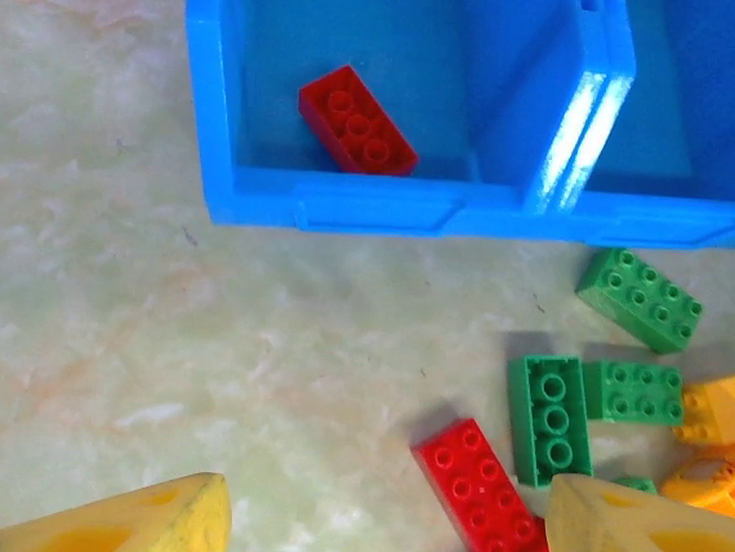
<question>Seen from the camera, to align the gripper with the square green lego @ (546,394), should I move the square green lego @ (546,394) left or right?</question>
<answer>left</answer>
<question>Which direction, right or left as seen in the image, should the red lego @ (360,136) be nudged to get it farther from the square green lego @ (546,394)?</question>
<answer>left</answer>
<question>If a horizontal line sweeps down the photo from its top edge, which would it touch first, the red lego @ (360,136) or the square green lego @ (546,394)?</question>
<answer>the red lego</answer>
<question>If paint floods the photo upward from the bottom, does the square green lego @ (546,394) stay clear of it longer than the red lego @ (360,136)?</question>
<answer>no</answer>
